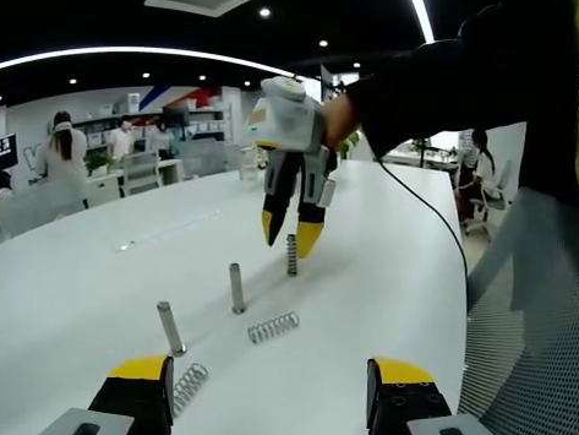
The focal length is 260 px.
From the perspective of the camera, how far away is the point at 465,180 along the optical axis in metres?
2.757

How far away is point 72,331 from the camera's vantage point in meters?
0.209

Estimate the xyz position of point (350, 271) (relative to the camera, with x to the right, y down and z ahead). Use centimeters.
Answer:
(8.8, 7.6, 36.0)

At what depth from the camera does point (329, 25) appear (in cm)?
351.6

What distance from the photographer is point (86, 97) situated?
372.3cm

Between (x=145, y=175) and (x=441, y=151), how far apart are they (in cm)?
362.9

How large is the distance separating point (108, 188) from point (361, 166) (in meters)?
2.594

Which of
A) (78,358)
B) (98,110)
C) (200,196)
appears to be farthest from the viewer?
(98,110)

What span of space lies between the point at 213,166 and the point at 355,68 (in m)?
4.275

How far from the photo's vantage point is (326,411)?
0.154 m

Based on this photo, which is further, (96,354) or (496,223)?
(496,223)

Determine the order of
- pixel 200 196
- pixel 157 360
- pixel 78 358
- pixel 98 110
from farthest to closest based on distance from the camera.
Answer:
pixel 98 110 > pixel 200 196 > pixel 78 358 > pixel 157 360

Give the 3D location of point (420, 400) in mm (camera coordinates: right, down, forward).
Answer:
(48, 62, 66)

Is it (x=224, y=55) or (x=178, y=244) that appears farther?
(x=224, y=55)

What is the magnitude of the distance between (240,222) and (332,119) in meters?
0.360

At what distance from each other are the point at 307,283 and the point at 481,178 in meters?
2.924

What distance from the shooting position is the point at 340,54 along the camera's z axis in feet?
15.231

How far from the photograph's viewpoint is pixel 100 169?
9.050ft

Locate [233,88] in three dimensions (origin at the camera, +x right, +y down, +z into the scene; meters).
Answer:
(-1.485, -3.565, 6.410)

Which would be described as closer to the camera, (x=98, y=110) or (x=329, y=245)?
(x=329, y=245)

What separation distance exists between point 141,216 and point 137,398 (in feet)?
2.360

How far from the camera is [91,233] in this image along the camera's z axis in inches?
21.53

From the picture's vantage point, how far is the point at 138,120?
4486mm
